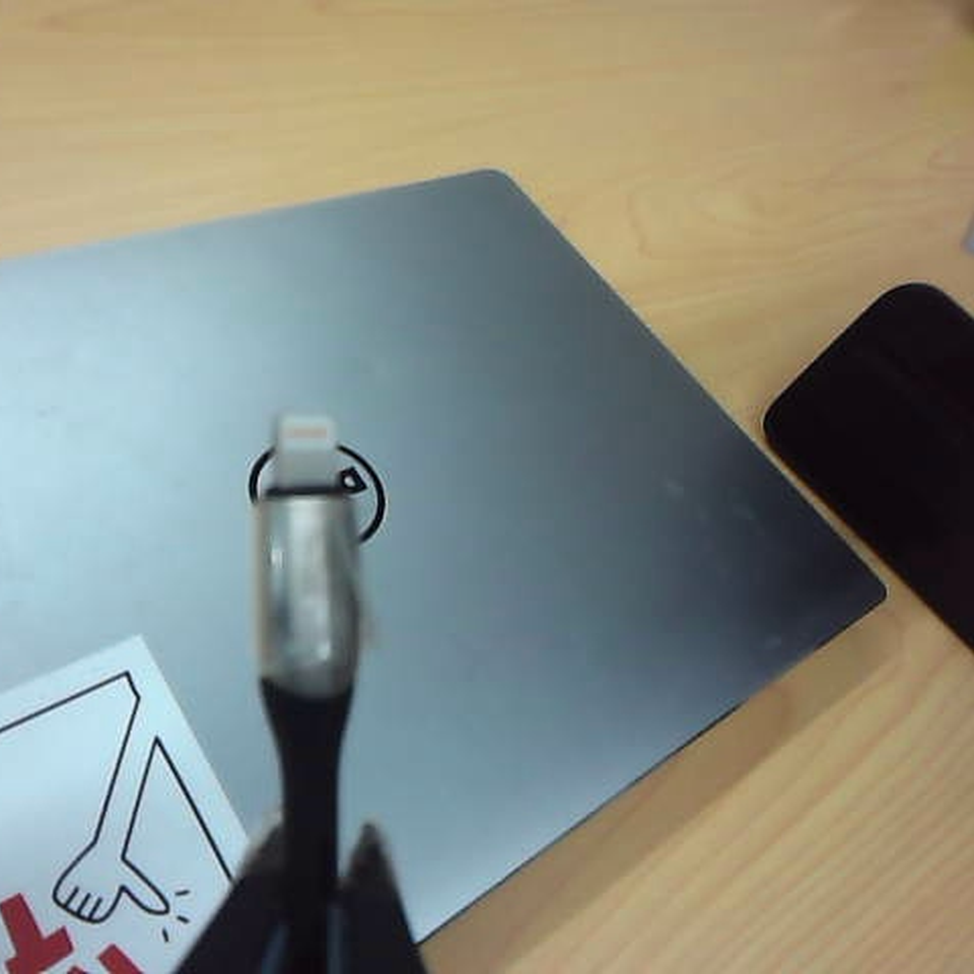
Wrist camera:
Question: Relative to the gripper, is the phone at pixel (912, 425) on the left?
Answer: No.

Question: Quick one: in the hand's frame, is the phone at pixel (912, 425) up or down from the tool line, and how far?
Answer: The up/down move of the end effector in its own frame that lines it up with the phone at pixel (912, 425) is 5.6 centimetres down.

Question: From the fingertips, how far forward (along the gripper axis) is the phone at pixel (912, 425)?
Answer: The phone at pixel (912, 425) lies ahead of the gripper tips, along the gripper axis, by 22.7 centimetres.

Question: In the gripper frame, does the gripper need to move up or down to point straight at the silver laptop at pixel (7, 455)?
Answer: In the gripper's frame, the vertical direction toward the silver laptop at pixel (7, 455) is down.

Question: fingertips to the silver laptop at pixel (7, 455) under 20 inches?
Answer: Yes.

